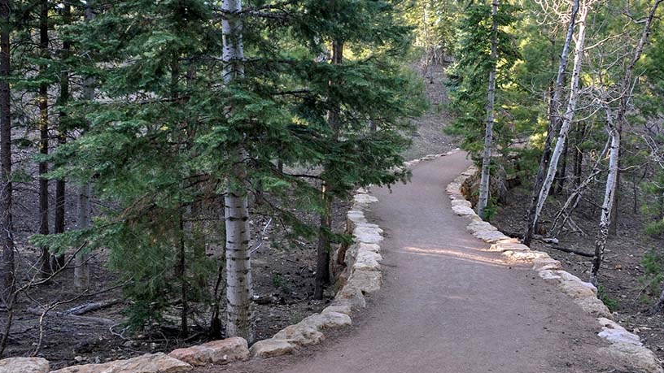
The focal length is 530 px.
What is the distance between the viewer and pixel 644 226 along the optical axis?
20487 mm

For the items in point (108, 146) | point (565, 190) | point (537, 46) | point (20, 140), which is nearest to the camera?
point (108, 146)

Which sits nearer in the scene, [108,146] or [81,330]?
[108,146]

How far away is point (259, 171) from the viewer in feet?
18.6

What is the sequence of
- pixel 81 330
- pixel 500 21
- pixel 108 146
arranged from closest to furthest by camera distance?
pixel 108 146 < pixel 81 330 < pixel 500 21

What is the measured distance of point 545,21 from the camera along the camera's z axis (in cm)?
1649

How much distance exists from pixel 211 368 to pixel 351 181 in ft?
8.80

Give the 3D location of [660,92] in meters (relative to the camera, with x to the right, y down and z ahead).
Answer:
(9.65, -2.78, 15.31)

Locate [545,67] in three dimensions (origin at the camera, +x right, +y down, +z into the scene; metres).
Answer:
(7.44, -4.16, 18.27)

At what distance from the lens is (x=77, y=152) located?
18.1ft

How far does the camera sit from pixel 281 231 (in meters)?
14.4

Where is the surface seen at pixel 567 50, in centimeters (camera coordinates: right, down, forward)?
(556, -321, 1238)

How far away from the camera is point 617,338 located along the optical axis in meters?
6.80

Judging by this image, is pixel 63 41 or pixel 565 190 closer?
pixel 63 41

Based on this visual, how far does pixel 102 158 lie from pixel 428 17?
34.9 metres

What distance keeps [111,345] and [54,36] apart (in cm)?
867

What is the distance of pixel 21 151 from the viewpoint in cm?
1292

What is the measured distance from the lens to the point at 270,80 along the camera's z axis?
701 cm

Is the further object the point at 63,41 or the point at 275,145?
the point at 63,41

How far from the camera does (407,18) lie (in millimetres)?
35611

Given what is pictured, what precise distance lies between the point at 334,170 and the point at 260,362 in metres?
2.48

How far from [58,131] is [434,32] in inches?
1184

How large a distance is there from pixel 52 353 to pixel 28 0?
7.27 m
